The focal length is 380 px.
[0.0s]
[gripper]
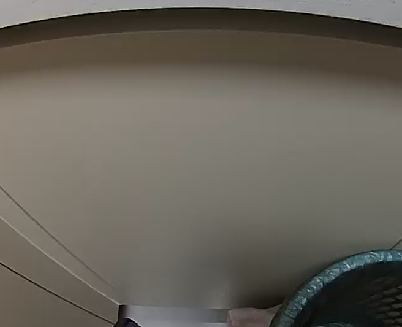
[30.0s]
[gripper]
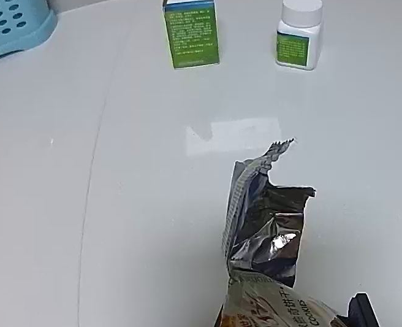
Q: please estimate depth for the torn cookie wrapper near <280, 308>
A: The depth of the torn cookie wrapper near <280, 308> is 3.3 inches.
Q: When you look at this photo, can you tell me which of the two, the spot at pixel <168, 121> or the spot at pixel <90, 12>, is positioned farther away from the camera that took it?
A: Between the spot at pixel <90, 12> and the spot at pixel <168, 121>, the one that lies farther from the camera is the spot at pixel <90, 12>.
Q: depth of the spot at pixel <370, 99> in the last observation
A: The distance between the lens and the spot at pixel <370, 99> in the last observation is 12.6 inches.
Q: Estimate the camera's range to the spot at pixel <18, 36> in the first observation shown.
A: In camera coordinates, the spot at pixel <18, 36> in the first observation shown has a depth of 6.5 inches.
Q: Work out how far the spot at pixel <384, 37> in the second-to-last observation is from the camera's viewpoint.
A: The camera is separated from the spot at pixel <384, 37> in the second-to-last observation by 5.8 inches.
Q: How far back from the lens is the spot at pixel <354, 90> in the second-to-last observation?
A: The image puts the spot at pixel <354, 90> in the second-to-last observation at a depth of 7.0 inches.
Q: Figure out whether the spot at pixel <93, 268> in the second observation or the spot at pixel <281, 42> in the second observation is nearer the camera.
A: Looking at the spot at pixel <281, 42> in the second observation and the spot at pixel <93, 268> in the second observation, what sits nearer the lens is the spot at pixel <93, 268> in the second observation.
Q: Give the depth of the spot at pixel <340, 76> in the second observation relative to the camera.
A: The spot at pixel <340, 76> in the second observation is at a depth of 13.5 inches.
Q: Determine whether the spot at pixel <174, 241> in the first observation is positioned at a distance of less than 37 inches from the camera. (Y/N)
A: Y
